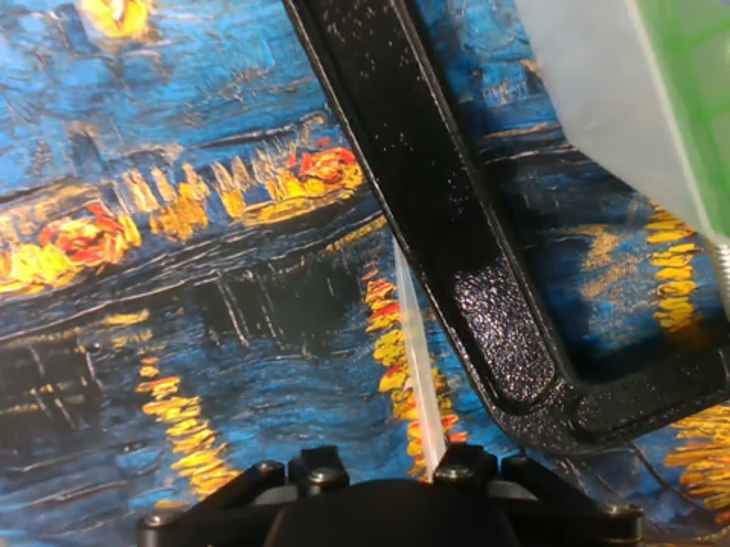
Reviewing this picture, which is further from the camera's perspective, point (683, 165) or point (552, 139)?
point (552, 139)

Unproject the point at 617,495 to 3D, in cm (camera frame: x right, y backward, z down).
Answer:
(12.5, -33.7, 11.0)

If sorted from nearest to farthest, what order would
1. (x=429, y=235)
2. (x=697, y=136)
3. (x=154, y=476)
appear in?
(x=697, y=136) < (x=429, y=235) < (x=154, y=476)

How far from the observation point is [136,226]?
0.291 metres

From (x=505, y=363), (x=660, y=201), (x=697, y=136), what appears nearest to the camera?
(x=697, y=136)

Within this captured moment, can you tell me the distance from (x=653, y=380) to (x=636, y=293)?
0.040 meters

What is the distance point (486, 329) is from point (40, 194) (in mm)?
193

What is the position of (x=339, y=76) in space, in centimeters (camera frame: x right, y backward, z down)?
(-1.0, -26.5, -7.6)

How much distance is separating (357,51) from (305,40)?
0.020m

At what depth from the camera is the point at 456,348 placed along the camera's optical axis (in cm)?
30.5

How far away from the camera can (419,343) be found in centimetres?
31.1

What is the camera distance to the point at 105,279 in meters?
0.299

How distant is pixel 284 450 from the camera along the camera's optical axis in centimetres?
32.8

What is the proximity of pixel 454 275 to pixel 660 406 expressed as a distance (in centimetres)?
11.5

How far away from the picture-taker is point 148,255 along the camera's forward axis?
295mm

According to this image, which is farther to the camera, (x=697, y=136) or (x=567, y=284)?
(x=567, y=284)

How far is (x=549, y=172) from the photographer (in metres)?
0.285

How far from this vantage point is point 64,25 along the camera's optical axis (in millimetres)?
264

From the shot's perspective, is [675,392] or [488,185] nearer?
[488,185]

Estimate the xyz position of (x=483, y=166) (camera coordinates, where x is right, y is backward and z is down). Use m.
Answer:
(0.048, -0.278, -0.043)

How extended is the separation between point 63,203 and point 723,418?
1.031ft

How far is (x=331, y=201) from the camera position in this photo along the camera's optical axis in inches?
11.31

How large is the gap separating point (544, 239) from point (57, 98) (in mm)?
205
